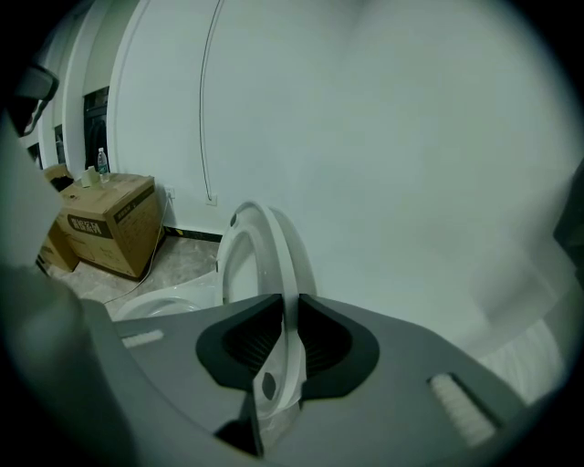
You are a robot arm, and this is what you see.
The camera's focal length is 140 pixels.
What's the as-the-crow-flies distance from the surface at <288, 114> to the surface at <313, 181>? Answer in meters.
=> 0.449 m.
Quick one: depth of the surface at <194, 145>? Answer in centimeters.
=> 66.9 cm.
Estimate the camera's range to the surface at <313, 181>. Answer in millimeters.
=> 665 mm.
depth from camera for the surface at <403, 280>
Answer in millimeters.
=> 224 mm.
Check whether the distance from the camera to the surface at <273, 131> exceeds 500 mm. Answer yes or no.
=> Yes.
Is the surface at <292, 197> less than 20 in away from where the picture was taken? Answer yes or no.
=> No.
